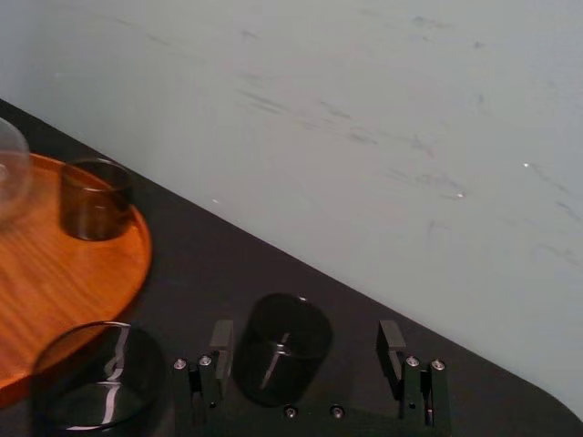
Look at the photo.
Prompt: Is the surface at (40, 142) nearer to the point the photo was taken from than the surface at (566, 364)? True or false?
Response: False.

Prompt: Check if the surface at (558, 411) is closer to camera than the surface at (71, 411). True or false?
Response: False.

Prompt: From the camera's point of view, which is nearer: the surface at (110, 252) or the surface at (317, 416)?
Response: The surface at (317, 416).

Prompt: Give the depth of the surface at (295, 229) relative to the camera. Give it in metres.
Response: Roughly 0.465 m.

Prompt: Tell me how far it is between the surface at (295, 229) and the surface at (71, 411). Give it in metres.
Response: Roughly 0.302 m.

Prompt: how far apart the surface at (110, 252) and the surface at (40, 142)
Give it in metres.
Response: Roughly 0.275 m.

